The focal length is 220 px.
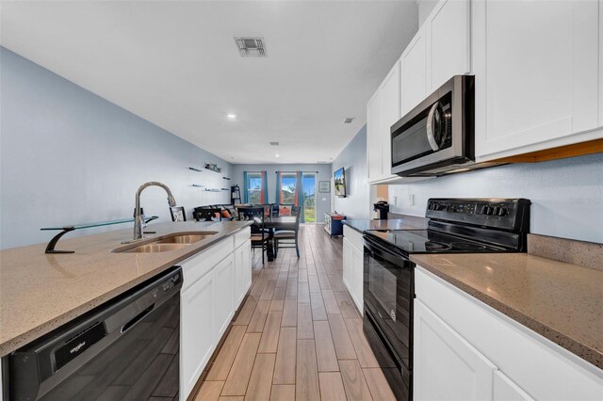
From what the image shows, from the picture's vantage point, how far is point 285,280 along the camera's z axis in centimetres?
321

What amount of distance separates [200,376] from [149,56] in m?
2.83

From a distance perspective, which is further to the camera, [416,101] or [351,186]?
[351,186]

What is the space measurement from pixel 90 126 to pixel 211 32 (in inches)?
96.7

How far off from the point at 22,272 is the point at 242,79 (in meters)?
2.49

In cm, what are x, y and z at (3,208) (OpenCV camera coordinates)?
(-281, 8, 210)

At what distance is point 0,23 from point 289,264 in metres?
4.00

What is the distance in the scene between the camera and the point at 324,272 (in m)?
3.50

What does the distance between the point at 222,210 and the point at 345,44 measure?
18.3 ft

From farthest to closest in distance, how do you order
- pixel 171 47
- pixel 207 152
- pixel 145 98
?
pixel 207 152, pixel 145 98, pixel 171 47

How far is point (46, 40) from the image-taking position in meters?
2.00

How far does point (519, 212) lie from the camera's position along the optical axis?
107 centimetres

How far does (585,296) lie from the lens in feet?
2.03

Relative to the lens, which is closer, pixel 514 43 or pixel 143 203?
pixel 514 43

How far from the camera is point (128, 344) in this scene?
801 millimetres

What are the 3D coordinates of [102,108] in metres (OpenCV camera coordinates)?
(-2.89, -1.33, 3.23)

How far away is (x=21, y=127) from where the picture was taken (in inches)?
88.6

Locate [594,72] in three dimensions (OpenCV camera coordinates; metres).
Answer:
(0.84, -0.37, 0.64)

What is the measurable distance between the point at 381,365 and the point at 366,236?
0.88m

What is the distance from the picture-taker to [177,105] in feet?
11.4

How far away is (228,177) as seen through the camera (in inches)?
358

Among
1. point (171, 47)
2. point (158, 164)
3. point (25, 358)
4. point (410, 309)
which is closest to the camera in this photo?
point (25, 358)
